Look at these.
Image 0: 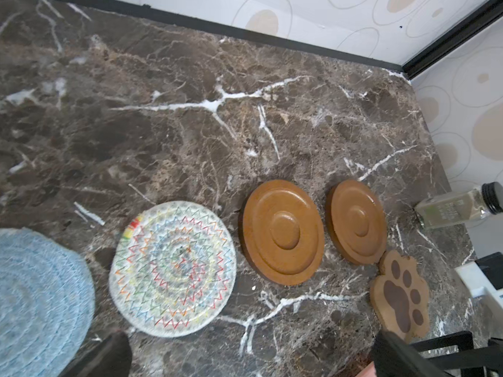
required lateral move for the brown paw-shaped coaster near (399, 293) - Right
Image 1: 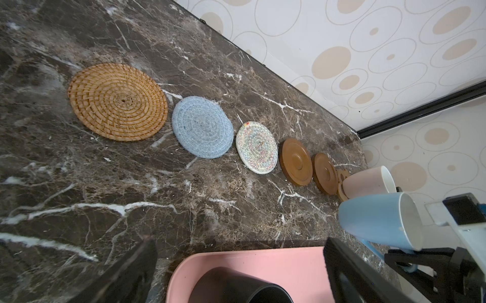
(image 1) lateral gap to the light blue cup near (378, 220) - Right 8.9 inches
